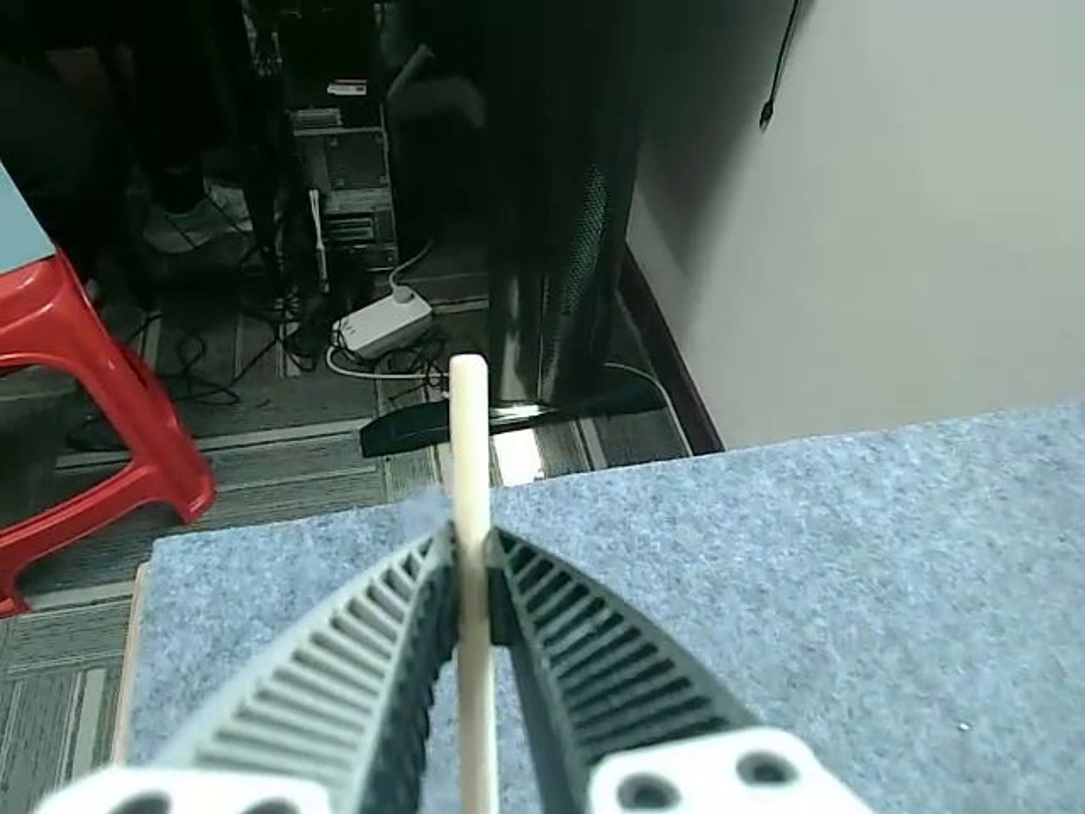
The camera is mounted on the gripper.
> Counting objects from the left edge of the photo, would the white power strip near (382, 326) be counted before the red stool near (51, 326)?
no
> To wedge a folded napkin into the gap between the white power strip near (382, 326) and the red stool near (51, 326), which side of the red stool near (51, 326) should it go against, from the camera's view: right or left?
right
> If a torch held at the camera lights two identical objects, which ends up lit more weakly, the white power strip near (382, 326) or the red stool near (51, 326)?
the white power strip
